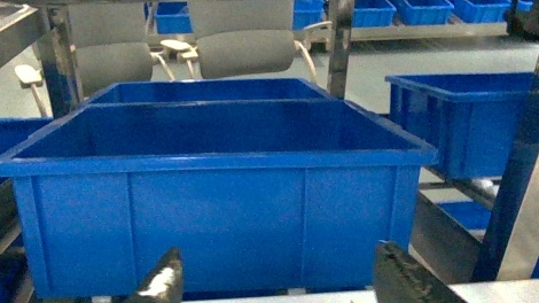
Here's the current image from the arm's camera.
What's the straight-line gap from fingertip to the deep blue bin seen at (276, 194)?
approx 39.9 centimetres
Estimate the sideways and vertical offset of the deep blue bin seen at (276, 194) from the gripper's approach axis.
3.0 centimetres to the right; 21.6 centimetres down
